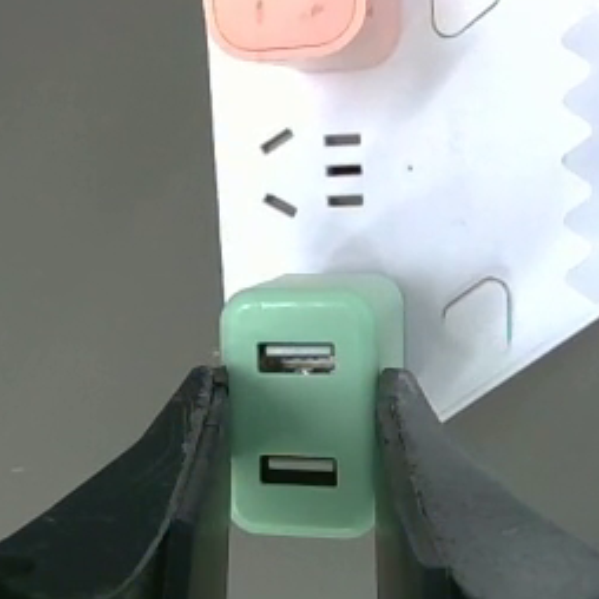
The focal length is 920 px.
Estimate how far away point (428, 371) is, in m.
0.191
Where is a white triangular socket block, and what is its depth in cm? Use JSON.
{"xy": [538, 154], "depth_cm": 18.0}
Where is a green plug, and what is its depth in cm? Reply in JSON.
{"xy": [310, 338], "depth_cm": 14.1}
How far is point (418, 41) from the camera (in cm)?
18.2
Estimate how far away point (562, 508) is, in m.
0.237
